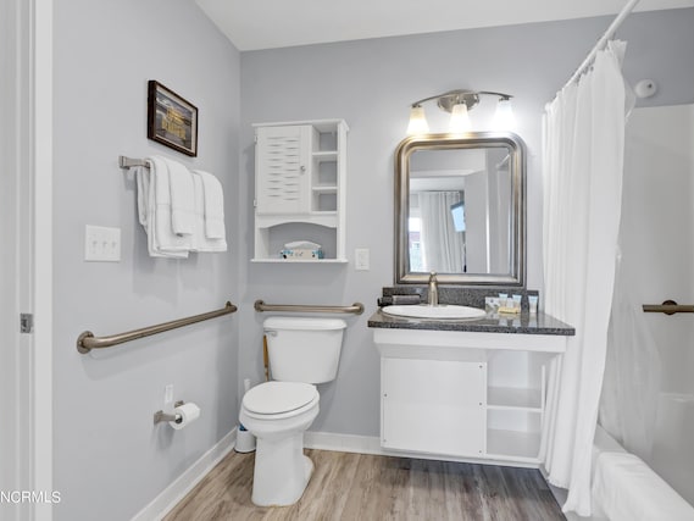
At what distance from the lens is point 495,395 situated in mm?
2164

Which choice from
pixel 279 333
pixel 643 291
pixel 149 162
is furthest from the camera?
pixel 279 333

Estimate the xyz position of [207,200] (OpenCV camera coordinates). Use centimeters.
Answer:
(-66, -28, 191)

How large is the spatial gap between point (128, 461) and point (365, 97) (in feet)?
7.32

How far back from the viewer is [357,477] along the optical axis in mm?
2153

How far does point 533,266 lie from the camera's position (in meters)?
2.31

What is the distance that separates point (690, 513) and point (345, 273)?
1.77 m

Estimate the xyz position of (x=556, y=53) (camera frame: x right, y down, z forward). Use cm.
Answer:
(118, -117, 228)

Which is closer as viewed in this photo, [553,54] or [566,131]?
[566,131]

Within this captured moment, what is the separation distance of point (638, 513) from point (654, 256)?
1.16 m

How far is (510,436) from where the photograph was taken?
219cm

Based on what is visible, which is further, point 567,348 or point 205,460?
point 205,460

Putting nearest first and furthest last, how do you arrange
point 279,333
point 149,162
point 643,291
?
point 149,162 → point 643,291 → point 279,333

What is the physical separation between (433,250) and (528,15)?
1.38 m

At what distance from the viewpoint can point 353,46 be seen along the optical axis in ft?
8.12

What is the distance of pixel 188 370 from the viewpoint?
6.69 ft

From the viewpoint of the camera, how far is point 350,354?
2469mm

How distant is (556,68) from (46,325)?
2683mm

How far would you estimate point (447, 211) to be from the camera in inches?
94.8

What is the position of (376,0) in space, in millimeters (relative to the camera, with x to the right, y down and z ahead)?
(151, -1346, 2092)

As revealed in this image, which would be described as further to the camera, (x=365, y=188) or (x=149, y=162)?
(x=365, y=188)

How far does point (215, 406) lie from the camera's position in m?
2.31

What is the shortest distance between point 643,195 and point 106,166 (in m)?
2.30
